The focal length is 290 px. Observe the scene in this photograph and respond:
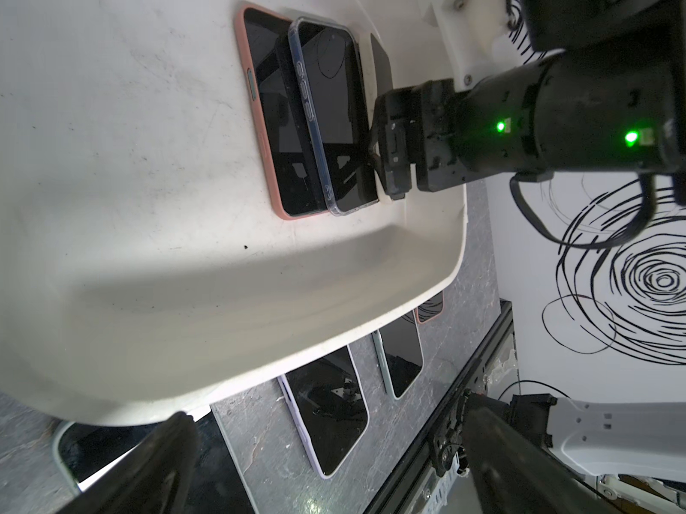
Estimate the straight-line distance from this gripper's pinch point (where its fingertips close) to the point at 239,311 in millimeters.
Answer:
128

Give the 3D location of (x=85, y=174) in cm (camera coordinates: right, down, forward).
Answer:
(-13.8, -4.1, 14.8)

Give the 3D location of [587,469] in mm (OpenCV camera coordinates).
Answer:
(274, 224, 334)

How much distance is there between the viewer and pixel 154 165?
0.561 feet

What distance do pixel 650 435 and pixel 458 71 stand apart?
35.9 cm

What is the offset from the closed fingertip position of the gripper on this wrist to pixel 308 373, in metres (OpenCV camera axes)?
(-0.026, 0.044, 0.152)

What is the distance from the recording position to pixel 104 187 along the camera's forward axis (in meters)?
0.153

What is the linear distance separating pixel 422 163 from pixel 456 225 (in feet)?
0.343

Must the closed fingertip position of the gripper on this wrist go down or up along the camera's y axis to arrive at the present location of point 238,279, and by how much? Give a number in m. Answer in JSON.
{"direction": "up", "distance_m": 0.035}

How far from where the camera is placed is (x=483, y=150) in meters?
0.188

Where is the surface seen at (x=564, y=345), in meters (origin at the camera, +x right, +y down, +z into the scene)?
(0.469, 0.177, 0.634)

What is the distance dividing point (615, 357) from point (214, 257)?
2.472 ft

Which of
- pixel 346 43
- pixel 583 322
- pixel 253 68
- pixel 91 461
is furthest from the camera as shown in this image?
pixel 583 322

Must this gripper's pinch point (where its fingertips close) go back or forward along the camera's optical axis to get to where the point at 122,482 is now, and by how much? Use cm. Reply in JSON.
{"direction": "back", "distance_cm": 3.1}

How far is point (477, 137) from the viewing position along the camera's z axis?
187mm

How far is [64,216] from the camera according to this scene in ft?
0.463

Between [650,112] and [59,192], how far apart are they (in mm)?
262

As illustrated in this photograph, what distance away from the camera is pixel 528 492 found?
0.236ft

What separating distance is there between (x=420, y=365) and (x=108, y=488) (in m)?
0.363

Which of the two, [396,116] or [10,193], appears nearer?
[10,193]

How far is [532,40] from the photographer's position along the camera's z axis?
0.126 metres

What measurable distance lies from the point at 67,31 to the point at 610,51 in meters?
0.254

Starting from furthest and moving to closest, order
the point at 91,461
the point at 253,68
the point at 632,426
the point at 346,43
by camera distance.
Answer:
the point at 632,426
the point at 346,43
the point at 253,68
the point at 91,461

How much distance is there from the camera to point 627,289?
543 millimetres

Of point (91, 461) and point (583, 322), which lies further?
point (583, 322)

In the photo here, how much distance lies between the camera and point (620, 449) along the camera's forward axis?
0.299 meters
